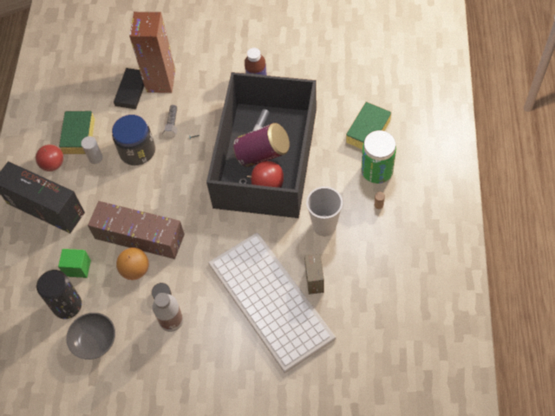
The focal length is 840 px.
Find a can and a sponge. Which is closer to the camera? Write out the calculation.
Can: at (59, 294), depth ≈ 171.6 cm
Sponge: at (368, 123), depth ≈ 197.7 cm
Compare the depths: 171.6 < 197.7
Answer: can
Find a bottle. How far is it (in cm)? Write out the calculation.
Location: (167, 312)
Endpoints: (156, 317), (179, 306)
Span in pixels = sqrt((179 - 156)^2 + (317 - 306)^2) = 25 px
Physical span ≈ 5.3 cm
Depth = focal length * physical span / span in pixels = 840 * 5.3 / 25 = 178.1 cm
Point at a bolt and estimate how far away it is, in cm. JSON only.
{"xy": [170, 125], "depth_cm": 200.9}
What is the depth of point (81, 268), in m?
1.816
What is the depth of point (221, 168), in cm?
194.7
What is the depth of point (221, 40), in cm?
216.5
